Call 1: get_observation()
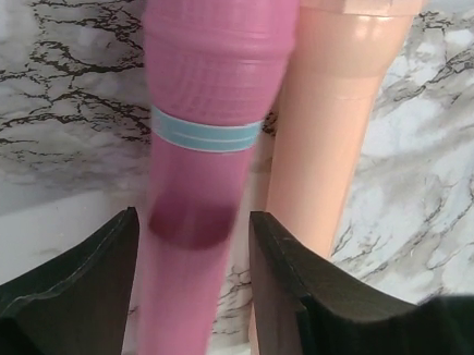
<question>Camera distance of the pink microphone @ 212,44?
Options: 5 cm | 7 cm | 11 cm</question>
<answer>11 cm</answer>
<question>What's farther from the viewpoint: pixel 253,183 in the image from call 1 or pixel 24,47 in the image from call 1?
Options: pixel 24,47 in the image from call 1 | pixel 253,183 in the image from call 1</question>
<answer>pixel 253,183 in the image from call 1</answer>
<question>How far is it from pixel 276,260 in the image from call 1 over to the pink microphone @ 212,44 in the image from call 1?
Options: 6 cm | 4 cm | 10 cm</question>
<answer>6 cm</answer>
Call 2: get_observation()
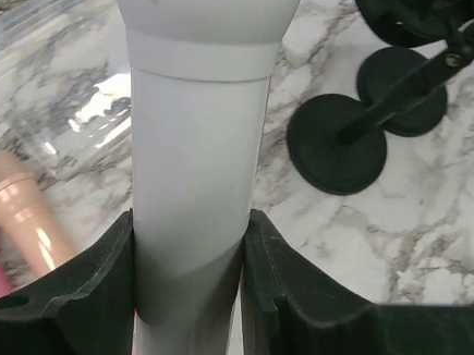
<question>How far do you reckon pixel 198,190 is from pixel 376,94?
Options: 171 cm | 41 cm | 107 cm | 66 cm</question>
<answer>41 cm</answer>
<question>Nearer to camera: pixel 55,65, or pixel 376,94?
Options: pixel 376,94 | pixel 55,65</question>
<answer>pixel 55,65</answer>
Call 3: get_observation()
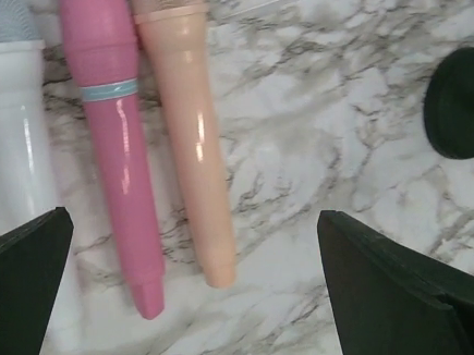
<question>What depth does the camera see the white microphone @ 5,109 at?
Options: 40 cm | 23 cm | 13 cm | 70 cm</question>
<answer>23 cm</answer>
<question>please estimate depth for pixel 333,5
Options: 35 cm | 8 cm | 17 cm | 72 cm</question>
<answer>35 cm</answer>
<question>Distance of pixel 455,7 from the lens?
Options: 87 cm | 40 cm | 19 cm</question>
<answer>40 cm</answer>
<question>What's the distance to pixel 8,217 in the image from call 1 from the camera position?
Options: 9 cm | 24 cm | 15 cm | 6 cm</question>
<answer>15 cm</answer>
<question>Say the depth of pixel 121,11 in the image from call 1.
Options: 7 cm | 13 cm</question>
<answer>13 cm</answer>
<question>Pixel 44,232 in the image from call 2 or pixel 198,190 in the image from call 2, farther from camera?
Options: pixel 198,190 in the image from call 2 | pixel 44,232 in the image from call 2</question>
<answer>pixel 44,232 in the image from call 2</answer>
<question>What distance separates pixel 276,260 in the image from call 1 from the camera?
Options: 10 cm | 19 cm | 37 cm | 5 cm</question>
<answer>10 cm</answer>
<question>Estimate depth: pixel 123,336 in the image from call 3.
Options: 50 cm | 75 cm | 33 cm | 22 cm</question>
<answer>33 cm</answer>
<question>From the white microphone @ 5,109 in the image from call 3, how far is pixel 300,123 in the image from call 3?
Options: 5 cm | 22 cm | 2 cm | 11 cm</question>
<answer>22 cm</answer>
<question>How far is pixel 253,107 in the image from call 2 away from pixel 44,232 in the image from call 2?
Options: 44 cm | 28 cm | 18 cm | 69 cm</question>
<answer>28 cm</answer>
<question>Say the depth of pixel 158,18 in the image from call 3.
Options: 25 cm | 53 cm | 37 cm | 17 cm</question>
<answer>25 cm</answer>
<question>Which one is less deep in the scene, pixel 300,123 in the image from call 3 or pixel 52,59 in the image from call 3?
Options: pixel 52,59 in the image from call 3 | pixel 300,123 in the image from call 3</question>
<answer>pixel 52,59 in the image from call 3</answer>
